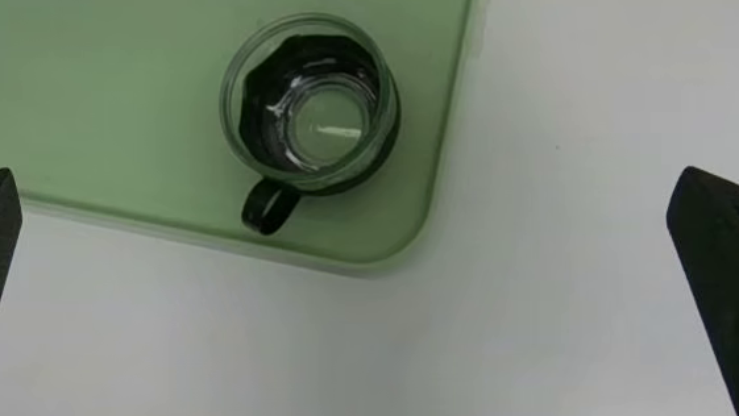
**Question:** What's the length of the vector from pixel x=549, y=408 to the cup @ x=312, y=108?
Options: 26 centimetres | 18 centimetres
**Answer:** 18 centimetres

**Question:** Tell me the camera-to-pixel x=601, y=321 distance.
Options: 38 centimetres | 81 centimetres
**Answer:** 38 centimetres

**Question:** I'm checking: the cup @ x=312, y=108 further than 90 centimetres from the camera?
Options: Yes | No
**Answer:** No

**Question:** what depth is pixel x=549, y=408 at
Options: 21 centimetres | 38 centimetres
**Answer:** 38 centimetres

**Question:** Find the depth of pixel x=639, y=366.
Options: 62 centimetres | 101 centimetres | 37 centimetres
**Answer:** 37 centimetres

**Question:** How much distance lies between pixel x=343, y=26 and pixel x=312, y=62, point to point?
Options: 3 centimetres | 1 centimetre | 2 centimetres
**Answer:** 3 centimetres

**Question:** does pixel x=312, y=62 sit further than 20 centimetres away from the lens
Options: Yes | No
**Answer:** Yes

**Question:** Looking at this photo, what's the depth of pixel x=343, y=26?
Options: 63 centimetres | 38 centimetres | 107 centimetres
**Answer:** 38 centimetres

